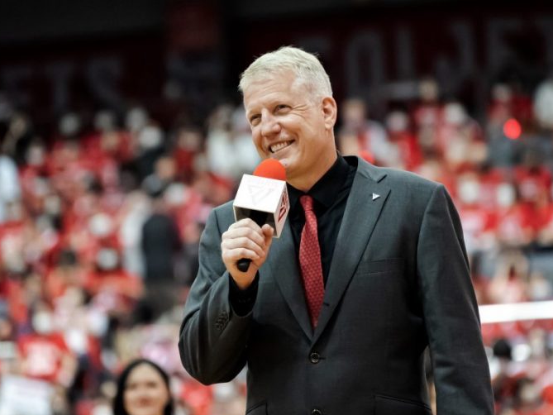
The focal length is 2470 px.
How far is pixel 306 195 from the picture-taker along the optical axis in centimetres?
525

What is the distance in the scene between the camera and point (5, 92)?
36044 mm

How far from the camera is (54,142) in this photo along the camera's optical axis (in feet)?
109

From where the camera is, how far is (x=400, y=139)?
2705cm

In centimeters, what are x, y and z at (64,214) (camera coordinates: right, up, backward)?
(-223, -7, -2607)

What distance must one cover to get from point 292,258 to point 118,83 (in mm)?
30729

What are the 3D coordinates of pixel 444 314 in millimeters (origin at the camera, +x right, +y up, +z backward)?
(325, -208, -4786)

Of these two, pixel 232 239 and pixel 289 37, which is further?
pixel 289 37

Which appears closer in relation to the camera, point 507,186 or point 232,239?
point 232,239

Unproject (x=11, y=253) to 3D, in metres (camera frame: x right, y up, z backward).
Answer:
(-2.58, -0.45, -24.06)

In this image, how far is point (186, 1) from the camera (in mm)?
34104

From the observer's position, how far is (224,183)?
25.7m

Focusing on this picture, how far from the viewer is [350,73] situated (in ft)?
113

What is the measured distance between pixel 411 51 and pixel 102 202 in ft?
29.6

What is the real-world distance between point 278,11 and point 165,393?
25.2 meters

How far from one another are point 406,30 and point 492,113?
20.7ft

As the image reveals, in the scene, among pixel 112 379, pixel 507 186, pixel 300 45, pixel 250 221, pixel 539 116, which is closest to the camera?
pixel 250 221

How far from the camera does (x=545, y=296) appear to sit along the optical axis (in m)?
19.2

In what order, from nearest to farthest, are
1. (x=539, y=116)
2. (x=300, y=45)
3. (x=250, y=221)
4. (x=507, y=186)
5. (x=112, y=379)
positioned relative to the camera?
(x=250, y=221)
(x=112, y=379)
(x=507, y=186)
(x=539, y=116)
(x=300, y=45)

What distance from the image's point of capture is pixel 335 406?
15.8ft

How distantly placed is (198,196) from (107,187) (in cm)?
230

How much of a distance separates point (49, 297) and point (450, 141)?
5991 mm

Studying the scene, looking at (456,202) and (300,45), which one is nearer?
(456,202)
